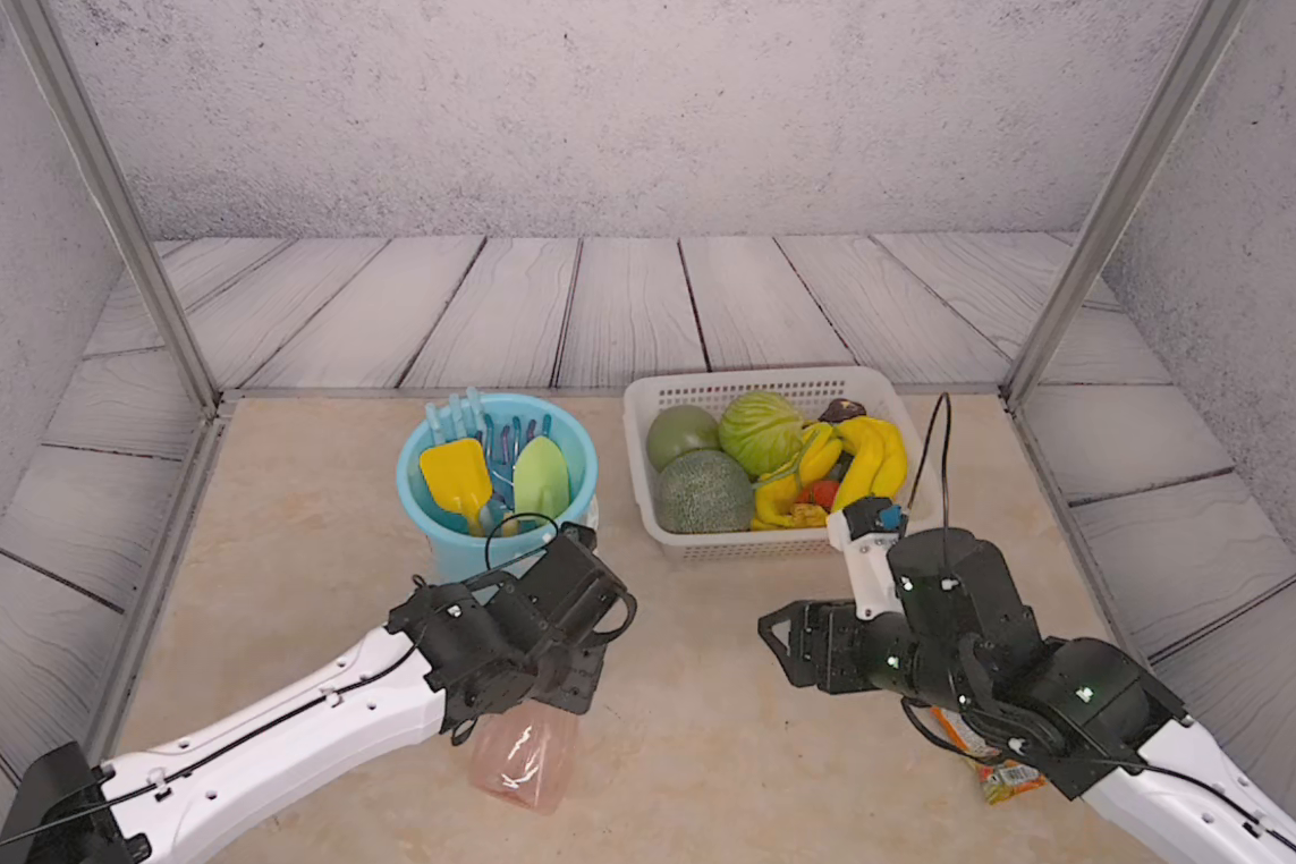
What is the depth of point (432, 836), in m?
0.84
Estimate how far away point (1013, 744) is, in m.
0.50
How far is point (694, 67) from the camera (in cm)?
92.2
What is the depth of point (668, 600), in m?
1.02
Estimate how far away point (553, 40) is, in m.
0.90
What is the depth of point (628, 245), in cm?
108.9
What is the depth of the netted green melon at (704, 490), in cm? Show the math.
Edge pixels: (704, 448), (704, 532)
Physical size ~ 9.7 cm
Apparent size = 532 - 448 = 84 px
Focal length ~ 860 px
Distance from the camera = focal length * physical size / apparent size = 860 * 9.7 / 84 = 99.3 cm
